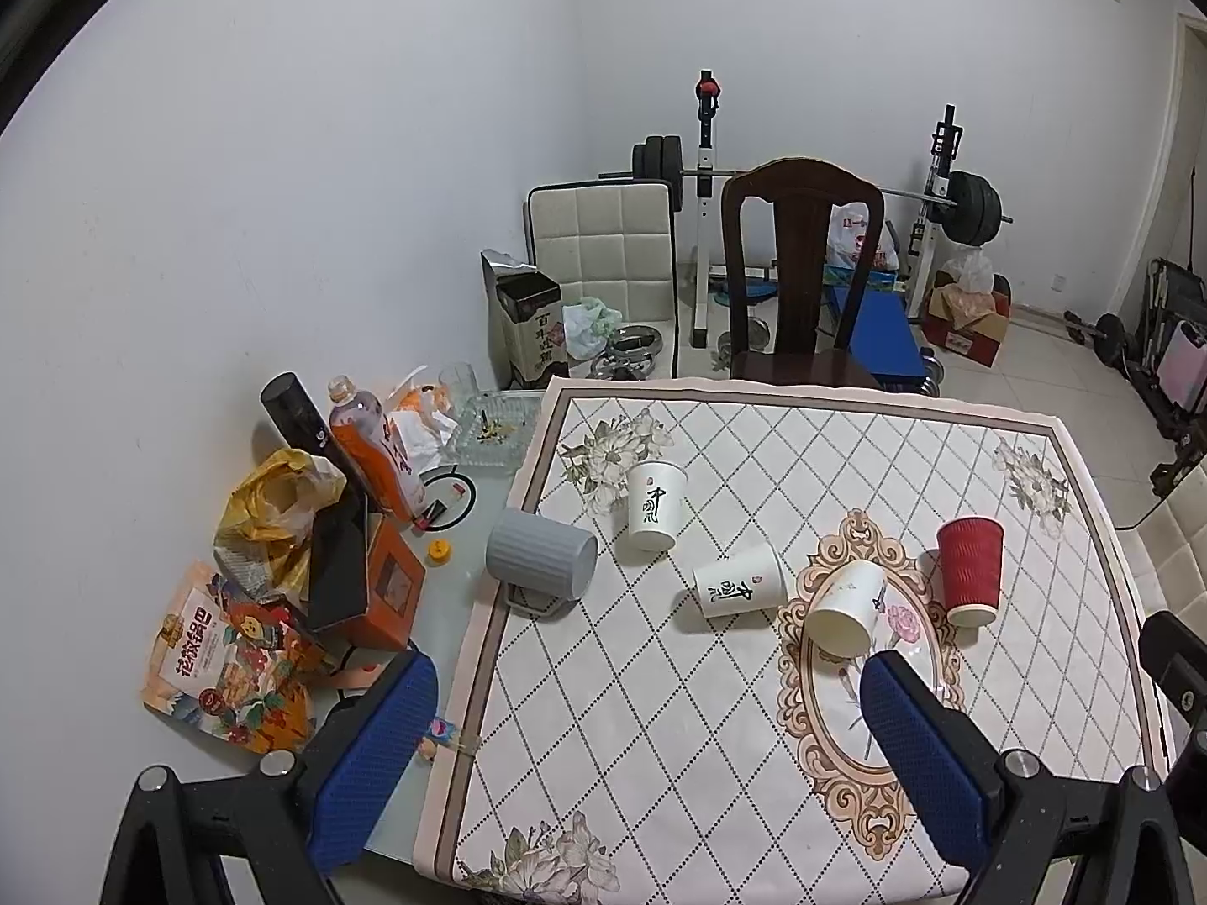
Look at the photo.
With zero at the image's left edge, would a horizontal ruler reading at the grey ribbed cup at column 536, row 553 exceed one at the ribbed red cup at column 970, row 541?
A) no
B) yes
A
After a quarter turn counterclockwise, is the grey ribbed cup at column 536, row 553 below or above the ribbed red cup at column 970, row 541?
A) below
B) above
A
